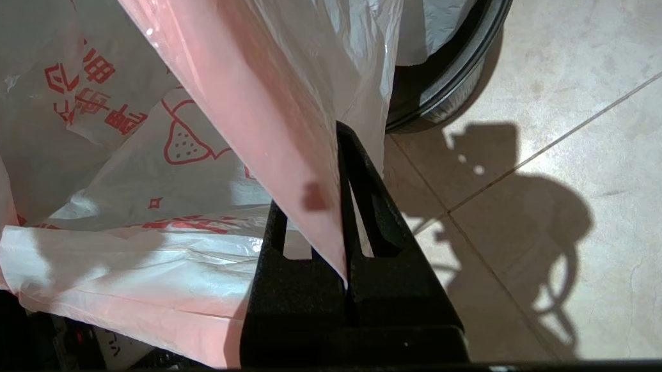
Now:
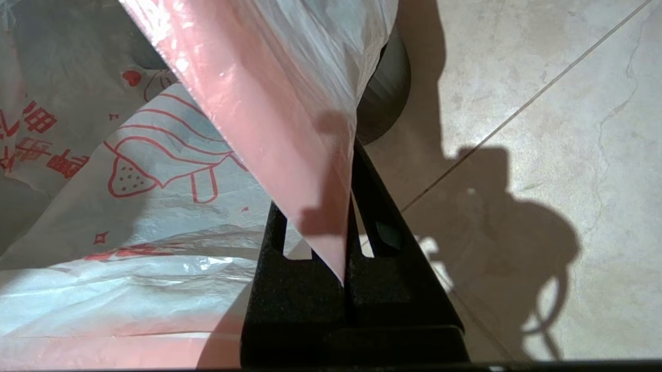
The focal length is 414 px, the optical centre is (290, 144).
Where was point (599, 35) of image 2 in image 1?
out of view
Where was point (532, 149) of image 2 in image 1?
[620, 151]
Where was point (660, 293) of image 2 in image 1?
out of view
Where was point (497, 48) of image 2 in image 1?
[592, 34]
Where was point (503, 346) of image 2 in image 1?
[559, 359]
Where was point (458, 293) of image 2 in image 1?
[514, 296]
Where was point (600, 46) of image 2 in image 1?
out of view
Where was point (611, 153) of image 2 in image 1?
out of view
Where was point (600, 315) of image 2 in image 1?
out of view
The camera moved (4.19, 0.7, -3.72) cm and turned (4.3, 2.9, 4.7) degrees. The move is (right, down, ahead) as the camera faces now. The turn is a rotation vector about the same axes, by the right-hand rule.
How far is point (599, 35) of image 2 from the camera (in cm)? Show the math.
Same point in image 1: out of view, so can't triangulate
Estimated depth ≈ 47.0 cm
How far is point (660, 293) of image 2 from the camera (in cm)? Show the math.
Same point in image 1: out of view, so can't triangulate
Estimated depth ≈ 43.3 cm
